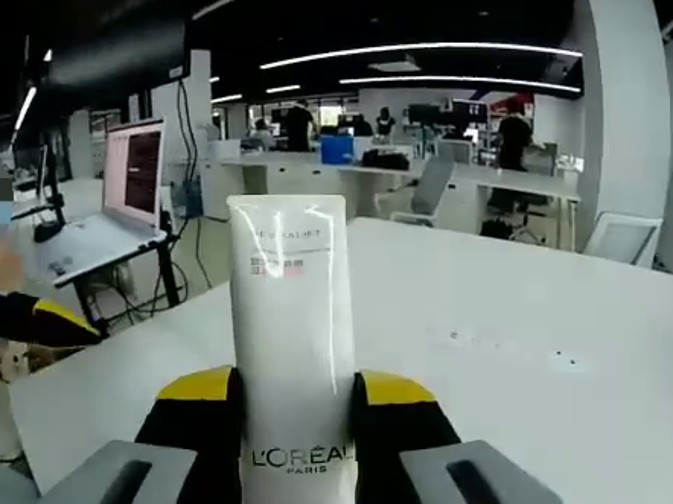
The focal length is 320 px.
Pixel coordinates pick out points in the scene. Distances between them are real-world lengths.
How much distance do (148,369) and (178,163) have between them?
4042mm

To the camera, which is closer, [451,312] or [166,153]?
[451,312]

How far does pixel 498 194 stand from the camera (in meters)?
2.861

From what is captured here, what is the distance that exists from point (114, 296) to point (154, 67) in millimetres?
1964

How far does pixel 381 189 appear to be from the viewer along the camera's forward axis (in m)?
2.792

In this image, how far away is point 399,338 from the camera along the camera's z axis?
0.521 metres

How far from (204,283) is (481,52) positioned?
525.8 cm

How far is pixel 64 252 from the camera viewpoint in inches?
19.78

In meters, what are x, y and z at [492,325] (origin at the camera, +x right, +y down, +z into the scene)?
(0.291, 0.137, 0.539)

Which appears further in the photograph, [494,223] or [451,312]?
[494,223]

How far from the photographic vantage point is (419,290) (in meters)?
0.679

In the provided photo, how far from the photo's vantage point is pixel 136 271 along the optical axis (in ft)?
5.894

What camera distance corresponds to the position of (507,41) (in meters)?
3.386

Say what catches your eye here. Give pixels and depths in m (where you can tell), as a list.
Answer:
- socket strip (567, 361)
- white table (548, 398): 0.353 m

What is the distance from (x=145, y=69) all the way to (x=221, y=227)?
3.199 metres

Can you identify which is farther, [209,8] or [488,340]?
[209,8]

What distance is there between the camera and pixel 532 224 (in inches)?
126.46

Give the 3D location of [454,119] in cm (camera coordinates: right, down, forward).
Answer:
(190.7, -203.4, 453.2)
